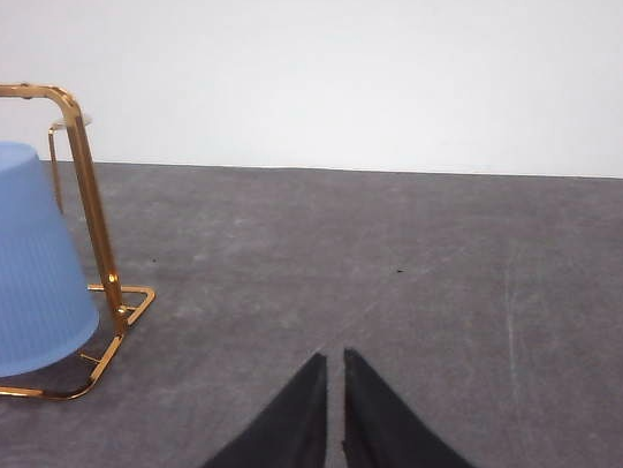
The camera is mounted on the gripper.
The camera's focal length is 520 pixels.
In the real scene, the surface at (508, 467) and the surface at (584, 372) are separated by 10.5 centimeters, point to point.
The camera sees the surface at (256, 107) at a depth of 70.8 centimeters.
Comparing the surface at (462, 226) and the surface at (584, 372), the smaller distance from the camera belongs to the surface at (584, 372).
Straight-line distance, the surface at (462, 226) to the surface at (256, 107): 32.6 centimeters.
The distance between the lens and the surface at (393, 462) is 7.6 centimeters.
